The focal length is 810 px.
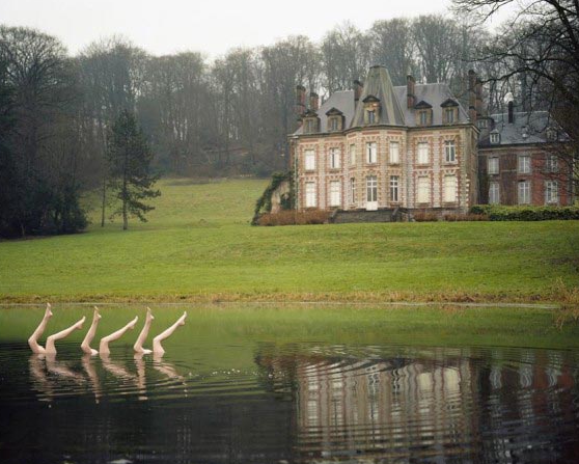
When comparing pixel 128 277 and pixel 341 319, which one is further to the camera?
pixel 128 277

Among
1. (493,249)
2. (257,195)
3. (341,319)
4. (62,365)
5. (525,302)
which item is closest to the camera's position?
(62,365)

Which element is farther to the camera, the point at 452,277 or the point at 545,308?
the point at 452,277

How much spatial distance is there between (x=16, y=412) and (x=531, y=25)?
2143cm

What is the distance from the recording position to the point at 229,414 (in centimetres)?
955

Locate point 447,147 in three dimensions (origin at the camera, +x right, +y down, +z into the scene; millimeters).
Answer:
(11399, -6054, 58708)

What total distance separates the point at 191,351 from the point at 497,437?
854cm

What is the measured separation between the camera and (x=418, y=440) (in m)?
8.10

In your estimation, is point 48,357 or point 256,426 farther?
point 48,357

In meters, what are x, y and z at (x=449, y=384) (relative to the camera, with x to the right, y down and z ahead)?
(2.27, 2.16, 11.53)

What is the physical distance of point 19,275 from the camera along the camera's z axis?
126ft

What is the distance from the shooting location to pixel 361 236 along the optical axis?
44721 mm

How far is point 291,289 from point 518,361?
1730cm

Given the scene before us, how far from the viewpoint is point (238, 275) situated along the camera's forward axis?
3530cm

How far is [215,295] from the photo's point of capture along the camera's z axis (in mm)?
29061

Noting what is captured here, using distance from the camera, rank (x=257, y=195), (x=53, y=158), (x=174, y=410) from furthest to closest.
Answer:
(x=257, y=195) → (x=53, y=158) → (x=174, y=410)

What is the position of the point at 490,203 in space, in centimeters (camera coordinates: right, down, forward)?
(1455, -203, 5903)

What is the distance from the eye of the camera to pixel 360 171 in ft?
192

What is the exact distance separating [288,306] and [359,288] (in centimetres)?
457

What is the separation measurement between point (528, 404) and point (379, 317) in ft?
40.3

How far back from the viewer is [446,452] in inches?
301

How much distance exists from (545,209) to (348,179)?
15.5m

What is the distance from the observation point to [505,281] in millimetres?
29524
